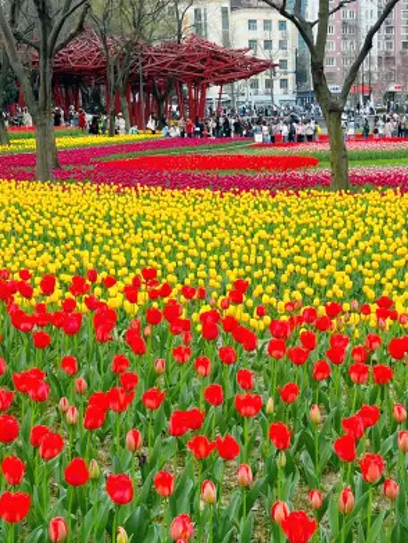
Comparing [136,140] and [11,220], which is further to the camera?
[136,140]

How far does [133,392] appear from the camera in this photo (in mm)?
4749

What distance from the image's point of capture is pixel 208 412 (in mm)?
4863

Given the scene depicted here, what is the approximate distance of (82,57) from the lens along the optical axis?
152ft

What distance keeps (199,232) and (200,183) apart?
7.85m

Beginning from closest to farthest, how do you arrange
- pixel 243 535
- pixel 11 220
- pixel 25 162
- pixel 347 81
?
pixel 243 535
pixel 11 220
pixel 347 81
pixel 25 162

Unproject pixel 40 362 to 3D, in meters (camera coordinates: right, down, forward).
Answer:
(-0.91, 0.51, 5.65)

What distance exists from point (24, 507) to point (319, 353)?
3004 mm

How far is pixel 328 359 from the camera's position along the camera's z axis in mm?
5621

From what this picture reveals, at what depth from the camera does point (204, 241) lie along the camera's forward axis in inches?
417

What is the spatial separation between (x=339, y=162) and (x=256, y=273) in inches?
304

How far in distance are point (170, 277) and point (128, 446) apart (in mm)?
4241

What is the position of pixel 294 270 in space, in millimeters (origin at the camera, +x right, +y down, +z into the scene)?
(795, -5, 8714)

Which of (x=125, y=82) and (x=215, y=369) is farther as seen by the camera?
(x=125, y=82)

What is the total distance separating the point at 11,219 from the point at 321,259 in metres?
5.09

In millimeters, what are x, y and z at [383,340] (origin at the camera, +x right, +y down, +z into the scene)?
(1121, 427, 6159)

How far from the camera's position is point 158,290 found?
585cm

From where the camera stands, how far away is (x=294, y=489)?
426 cm

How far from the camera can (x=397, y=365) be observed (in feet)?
18.4

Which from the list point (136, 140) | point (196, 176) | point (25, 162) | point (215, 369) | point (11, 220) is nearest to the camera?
point (215, 369)

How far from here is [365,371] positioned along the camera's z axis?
4263 mm

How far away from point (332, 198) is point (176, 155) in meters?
16.2

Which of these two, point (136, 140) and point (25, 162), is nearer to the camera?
point (25, 162)
